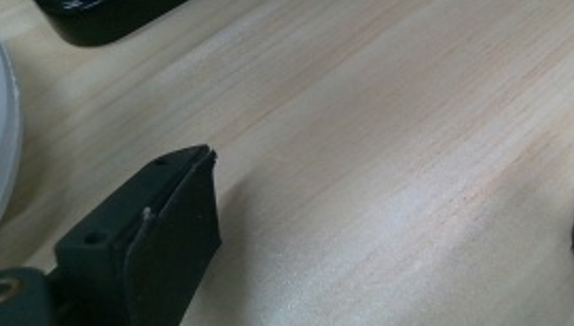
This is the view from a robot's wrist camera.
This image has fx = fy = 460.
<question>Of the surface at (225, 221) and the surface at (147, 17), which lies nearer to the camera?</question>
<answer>surface at (225, 221)</answer>
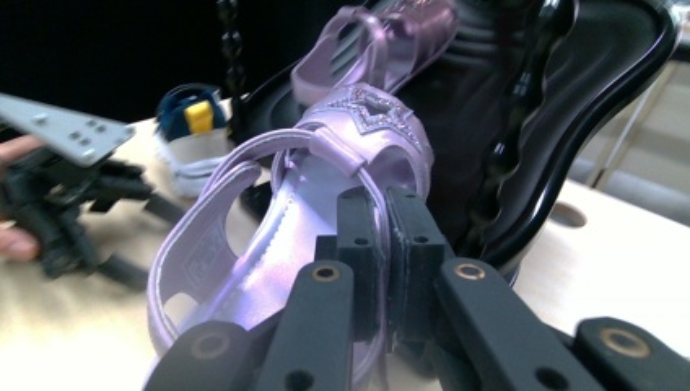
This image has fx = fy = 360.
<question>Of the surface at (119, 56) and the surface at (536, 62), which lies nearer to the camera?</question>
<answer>surface at (536, 62)</answer>
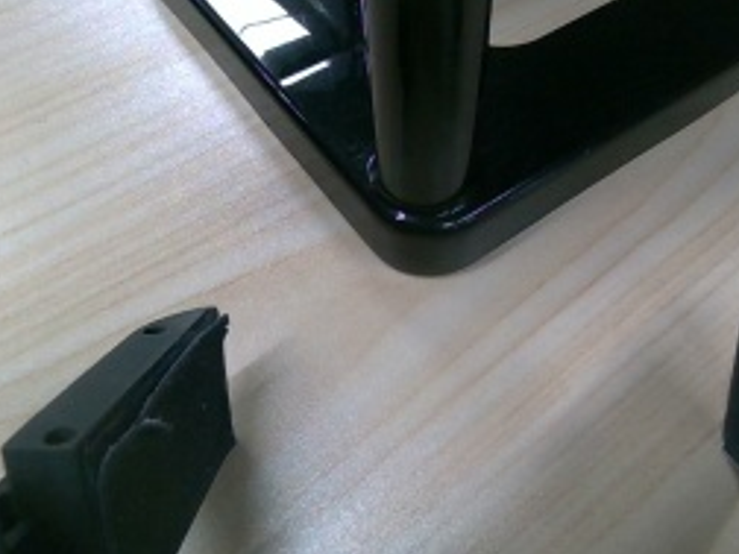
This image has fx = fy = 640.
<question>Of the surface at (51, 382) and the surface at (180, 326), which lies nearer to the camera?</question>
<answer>surface at (180, 326)</answer>
